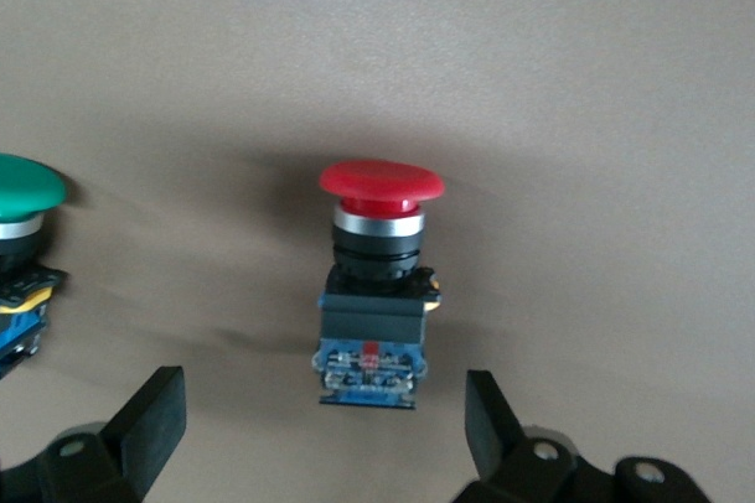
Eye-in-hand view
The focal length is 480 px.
<question>Working rightmost-first in the camera view, which should be grasped before the other, the green button @ x=6, y=187 or the red button @ x=373, y=187?
A. the red button B. the green button</question>
<answer>A</answer>
<question>Hand placement for shoving the green button @ x=6, y=187 away from the gripper: right or left side of it, from the camera's view?
A. left B. right</question>
<answer>B</answer>
